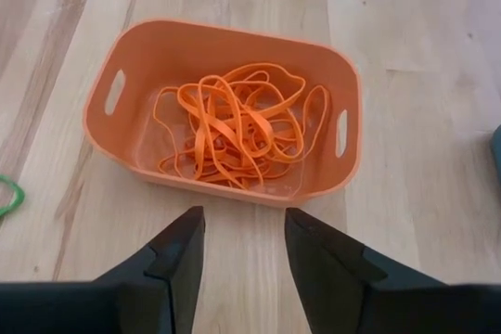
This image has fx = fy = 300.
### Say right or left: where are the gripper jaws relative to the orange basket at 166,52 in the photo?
Right

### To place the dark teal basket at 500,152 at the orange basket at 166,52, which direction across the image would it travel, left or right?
Left

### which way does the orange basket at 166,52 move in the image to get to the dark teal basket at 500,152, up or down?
Down

